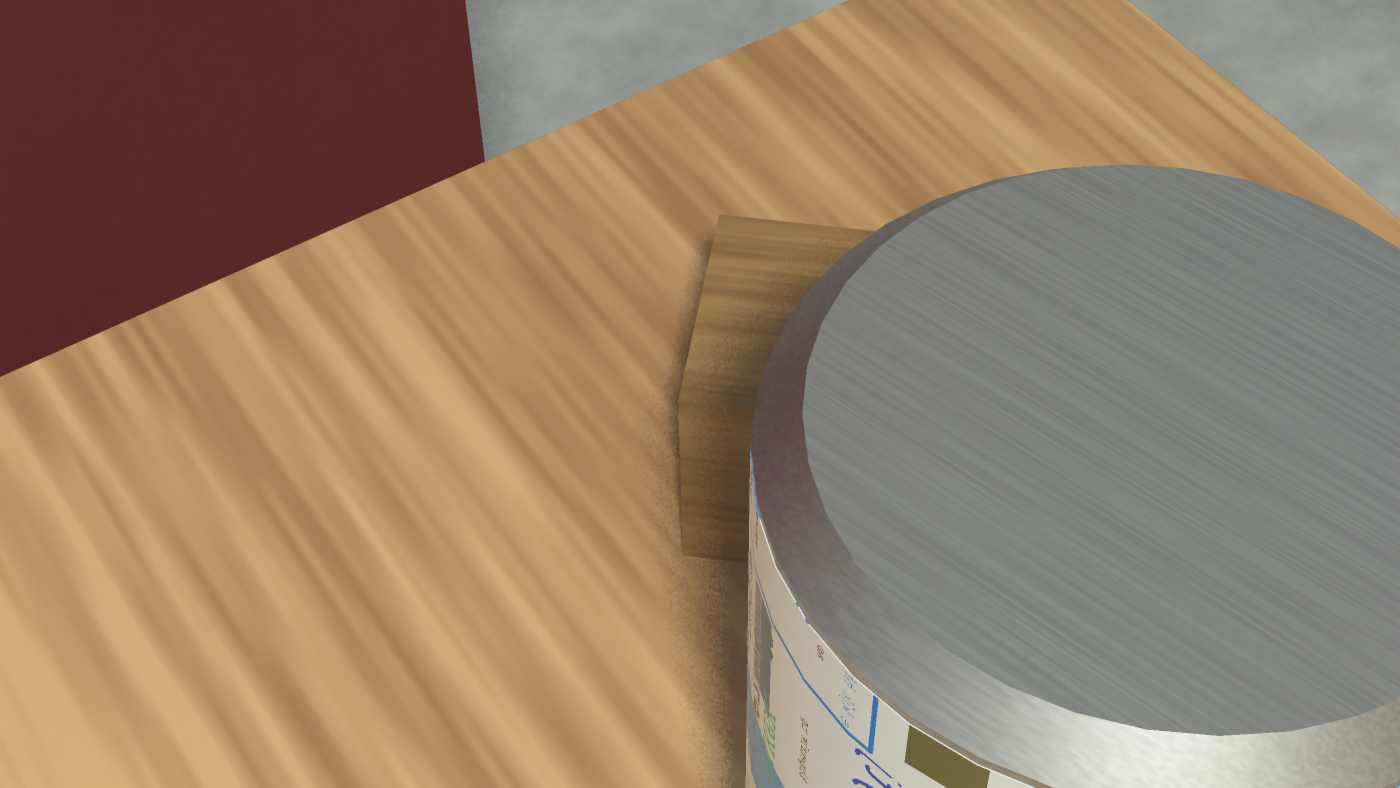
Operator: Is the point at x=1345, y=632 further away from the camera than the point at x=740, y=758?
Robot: No
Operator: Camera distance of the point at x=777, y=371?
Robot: 17.2 cm
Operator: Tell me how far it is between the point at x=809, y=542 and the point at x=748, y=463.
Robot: 12.8 cm
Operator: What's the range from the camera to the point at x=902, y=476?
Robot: 16.1 cm
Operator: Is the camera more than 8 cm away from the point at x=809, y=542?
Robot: Yes
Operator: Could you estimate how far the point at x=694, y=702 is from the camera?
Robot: 29.0 cm
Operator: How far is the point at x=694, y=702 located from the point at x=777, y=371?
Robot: 12.7 cm
